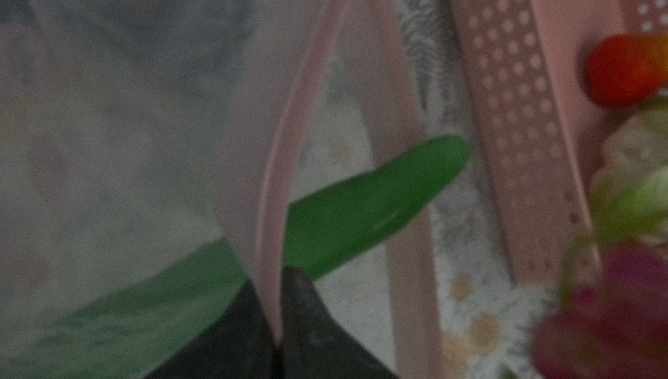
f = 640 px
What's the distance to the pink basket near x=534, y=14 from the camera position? roughly 16.5 in
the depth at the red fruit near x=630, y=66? roughly 20.0 in
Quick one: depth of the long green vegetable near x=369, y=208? roughly 6.8 in
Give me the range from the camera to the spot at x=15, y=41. roughly 12.7 in
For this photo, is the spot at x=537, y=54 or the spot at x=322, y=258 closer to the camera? the spot at x=322, y=258
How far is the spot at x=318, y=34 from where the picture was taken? roughly 4.8 in
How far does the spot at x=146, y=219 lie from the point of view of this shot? roughly 13.8 in
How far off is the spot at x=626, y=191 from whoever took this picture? roughly 18.9 in
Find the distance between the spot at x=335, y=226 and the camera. roughly 6.8 in
